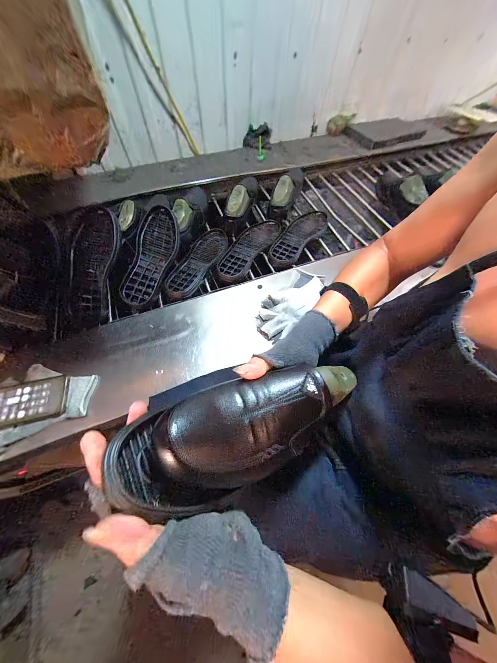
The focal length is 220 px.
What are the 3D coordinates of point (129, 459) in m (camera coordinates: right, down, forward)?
(-0.096, 0.103, 0.176)

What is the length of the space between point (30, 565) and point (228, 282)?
1.141 meters

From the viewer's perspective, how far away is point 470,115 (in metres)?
1.003

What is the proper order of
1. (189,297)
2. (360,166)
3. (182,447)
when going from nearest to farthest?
(182,447) → (189,297) → (360,166)

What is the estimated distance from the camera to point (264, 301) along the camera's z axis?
0.536 m

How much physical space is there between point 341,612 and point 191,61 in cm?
142.1

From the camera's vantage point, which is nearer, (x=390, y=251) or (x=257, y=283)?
(x=390, y=251)

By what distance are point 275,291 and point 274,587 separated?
482 millimetres

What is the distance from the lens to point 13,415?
39.4 cm

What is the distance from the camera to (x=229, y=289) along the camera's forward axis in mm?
573

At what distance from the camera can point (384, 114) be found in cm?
108.1

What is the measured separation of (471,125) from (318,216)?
942 mm

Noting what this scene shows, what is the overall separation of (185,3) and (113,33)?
259 millimetres

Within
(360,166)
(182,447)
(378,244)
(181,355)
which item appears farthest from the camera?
(360,166)

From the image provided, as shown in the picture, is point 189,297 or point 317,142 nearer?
point 189,297

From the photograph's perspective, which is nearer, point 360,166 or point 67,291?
point 67,291

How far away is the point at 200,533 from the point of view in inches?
6.64

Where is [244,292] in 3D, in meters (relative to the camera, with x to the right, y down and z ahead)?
(-0.010, -0.102, 0.568)

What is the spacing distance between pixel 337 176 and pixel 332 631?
3.912 feet

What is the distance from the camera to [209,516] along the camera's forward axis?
0.186m

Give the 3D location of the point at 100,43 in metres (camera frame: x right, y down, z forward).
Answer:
(-0.411, -0.800, 0.606)

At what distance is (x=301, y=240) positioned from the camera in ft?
2.237

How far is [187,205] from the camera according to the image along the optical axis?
0.669 m
